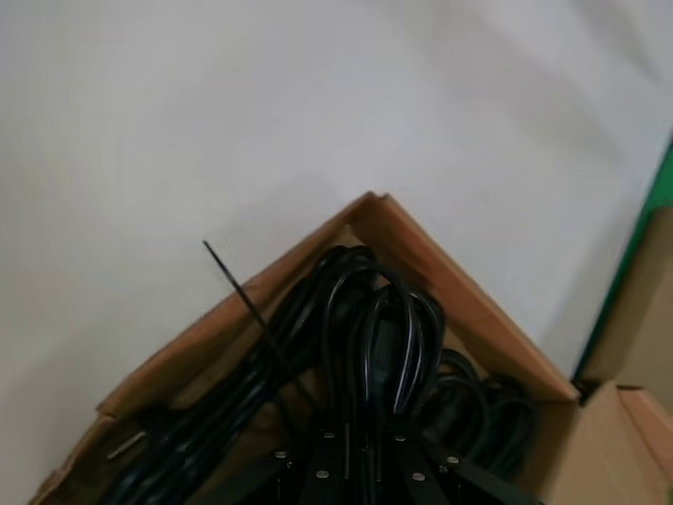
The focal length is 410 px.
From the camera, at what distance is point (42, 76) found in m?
0.244

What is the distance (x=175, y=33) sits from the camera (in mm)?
285

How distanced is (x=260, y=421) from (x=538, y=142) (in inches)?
13.87

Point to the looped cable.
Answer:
(369, 306)

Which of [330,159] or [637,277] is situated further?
[637,277]

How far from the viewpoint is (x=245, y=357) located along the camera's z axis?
0.766ft

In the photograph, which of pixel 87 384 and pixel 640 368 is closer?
pixel 87 384

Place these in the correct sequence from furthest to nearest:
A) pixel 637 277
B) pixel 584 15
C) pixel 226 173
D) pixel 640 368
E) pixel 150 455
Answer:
pixel 584 15
pixel 637 277
pixel 640 368
pixel 226 173
pixel 150 455

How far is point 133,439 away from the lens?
197mm

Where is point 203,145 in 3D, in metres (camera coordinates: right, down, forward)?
(-0.089, -0.072, 0.270)

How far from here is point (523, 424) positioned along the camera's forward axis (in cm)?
25.8

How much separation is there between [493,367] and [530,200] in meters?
0.165

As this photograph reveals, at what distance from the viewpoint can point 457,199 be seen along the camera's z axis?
33.7cm

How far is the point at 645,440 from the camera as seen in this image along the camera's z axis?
307mm

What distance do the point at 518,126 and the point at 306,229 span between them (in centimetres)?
24.7

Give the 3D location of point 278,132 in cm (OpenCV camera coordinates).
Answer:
(-4.3, -8.8, 29.4)

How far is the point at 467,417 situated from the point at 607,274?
0.776ft

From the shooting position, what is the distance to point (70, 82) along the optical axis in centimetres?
24.9
